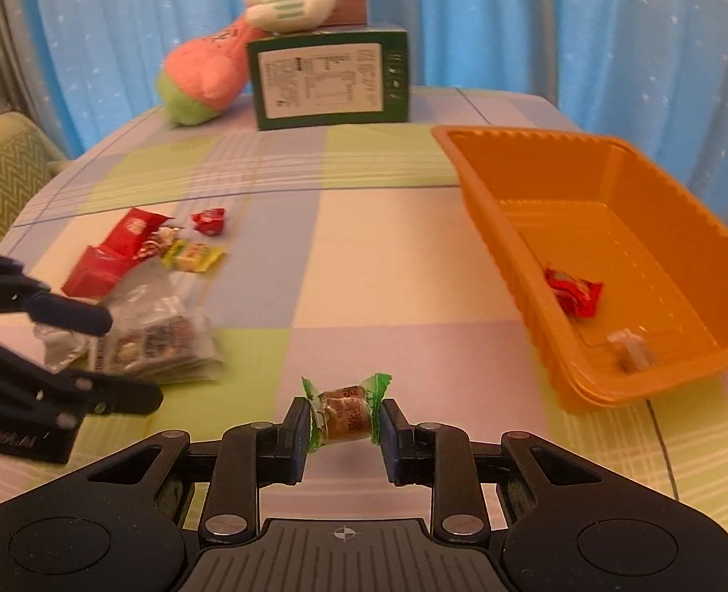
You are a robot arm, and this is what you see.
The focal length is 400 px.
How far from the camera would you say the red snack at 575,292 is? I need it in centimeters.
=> Estimated at 23.2 centimeters.
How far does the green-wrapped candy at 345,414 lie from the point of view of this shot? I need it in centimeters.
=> It's 13.8 centimeters away.
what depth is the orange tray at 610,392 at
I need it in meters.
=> Its depth is about 0.129 meters.
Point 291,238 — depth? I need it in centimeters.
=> Roughly 31.4 centimeters.
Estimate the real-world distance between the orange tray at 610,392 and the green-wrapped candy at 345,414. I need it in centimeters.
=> About 10.0 centimeters.
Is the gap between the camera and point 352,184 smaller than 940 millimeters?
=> yes
